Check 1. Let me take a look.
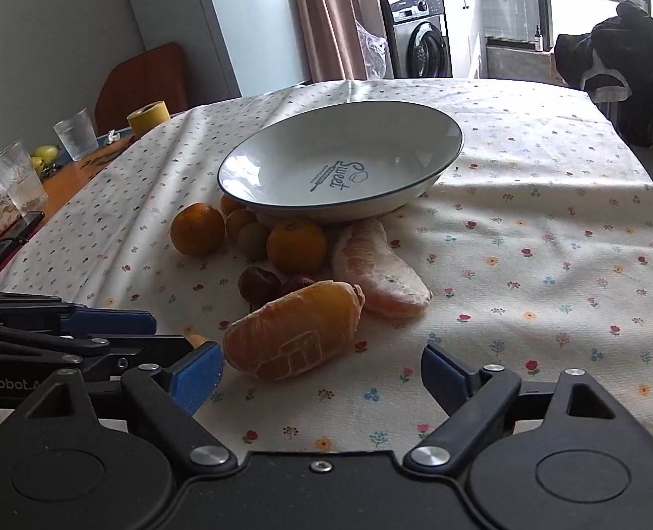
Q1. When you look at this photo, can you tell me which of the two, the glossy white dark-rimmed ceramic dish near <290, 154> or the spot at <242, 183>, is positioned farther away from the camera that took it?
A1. The glossy white dark-rimmed ceramic dish near <290, 154>

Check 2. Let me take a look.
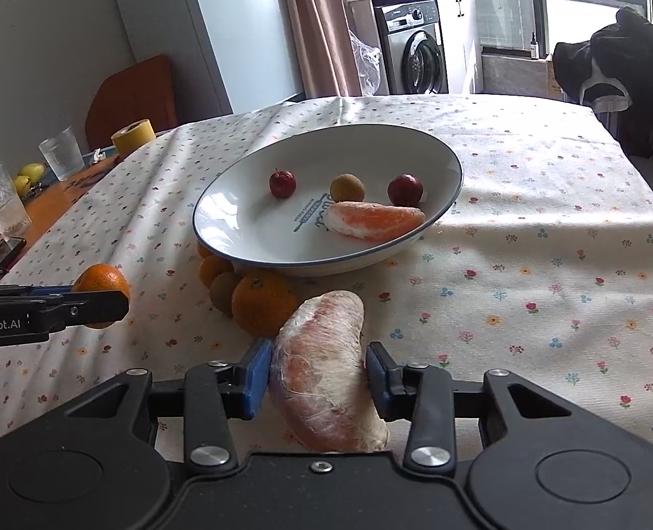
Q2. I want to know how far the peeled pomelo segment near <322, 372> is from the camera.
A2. About 11.3 cm

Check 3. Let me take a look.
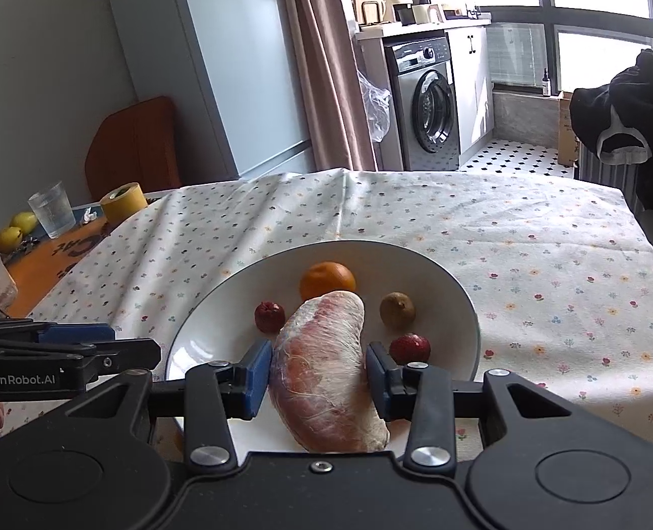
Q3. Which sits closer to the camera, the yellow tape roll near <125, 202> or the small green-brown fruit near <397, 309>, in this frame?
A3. The small green-brown fruit

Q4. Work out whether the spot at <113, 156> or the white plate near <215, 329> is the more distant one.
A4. The spot at <113, 156>

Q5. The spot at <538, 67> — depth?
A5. About 211.1 cm

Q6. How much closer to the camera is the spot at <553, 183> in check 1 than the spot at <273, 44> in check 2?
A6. 85.0 cm

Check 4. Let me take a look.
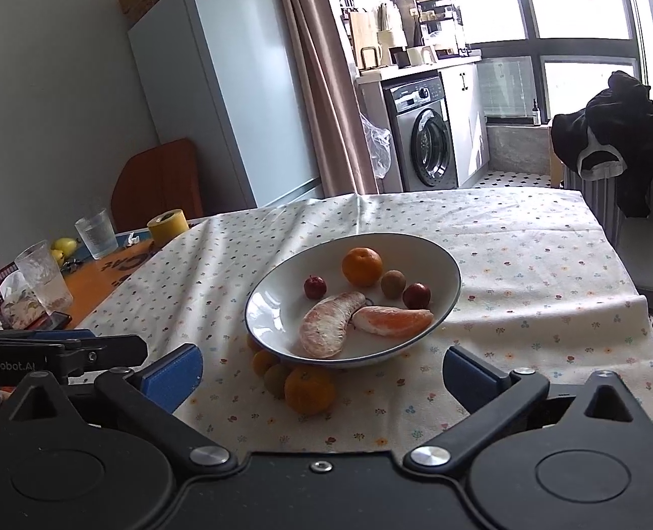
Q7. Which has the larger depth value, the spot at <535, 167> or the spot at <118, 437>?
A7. The spot at <535, 167>

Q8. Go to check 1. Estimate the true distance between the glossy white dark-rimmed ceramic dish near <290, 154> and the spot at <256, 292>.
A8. About 18.9 cm

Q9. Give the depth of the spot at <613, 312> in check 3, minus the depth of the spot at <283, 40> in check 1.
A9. -89.7 cm

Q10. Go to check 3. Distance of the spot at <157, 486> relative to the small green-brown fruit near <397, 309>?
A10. About 22.3 cm

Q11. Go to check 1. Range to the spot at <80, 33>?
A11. About 99.3 cm

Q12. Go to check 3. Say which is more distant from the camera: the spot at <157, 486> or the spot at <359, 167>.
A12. The spot at <359, 167>

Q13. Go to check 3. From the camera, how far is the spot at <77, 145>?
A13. About 112.3 cm

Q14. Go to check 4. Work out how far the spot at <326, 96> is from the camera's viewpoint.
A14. About 129.2 cm

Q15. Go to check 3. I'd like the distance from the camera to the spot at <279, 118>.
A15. About 115.1 cm

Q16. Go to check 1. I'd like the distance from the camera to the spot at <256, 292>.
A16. About 22.2 cm

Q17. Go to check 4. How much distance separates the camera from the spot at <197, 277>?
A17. About 50.5 cm

